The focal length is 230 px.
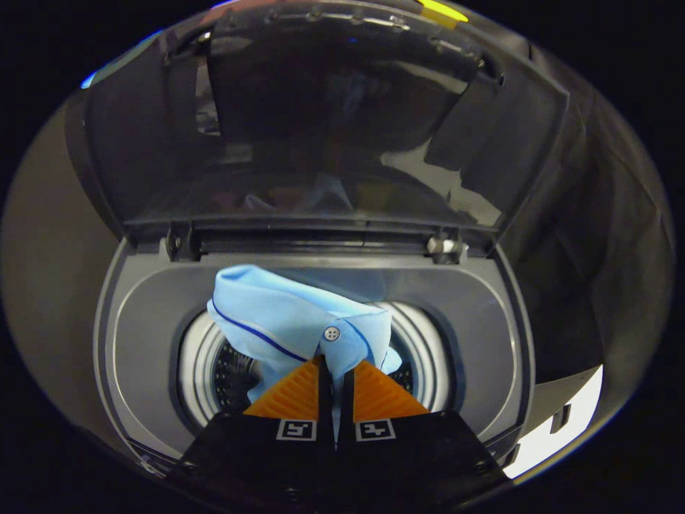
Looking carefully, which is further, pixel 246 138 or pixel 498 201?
pixel 498 201

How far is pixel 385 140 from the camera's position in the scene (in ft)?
0.409

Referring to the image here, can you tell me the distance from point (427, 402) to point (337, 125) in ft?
0.927

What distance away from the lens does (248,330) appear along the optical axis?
14.4 centimetres

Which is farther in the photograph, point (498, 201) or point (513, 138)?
point (498, 201)

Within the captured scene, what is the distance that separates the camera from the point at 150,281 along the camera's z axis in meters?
0.138

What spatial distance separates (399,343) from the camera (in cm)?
23.8

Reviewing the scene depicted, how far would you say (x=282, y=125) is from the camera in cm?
11.0

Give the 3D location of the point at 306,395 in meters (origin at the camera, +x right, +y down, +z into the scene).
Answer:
(-0.017, 0.075, 0.092)

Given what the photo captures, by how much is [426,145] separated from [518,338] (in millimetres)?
194

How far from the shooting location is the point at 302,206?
0.155m

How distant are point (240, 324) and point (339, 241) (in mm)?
103

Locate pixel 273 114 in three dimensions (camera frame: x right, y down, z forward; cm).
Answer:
(-3.8, -9.2, 10.3)

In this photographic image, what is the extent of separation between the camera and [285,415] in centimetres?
7.3

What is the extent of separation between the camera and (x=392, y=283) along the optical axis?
0.640 ft

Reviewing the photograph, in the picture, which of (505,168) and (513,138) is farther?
(505,168)

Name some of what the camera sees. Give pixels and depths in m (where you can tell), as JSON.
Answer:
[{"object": "drum", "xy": [220, 371]}, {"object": "lid", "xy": [320, 114], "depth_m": 0.108}, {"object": "little white button", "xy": [332, 333], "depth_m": 0.138}, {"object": "light blue shirt", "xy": [299, 321]}, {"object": "washing machine", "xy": [149, 335], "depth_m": 0.131}]

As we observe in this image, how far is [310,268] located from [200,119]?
14.0 cm
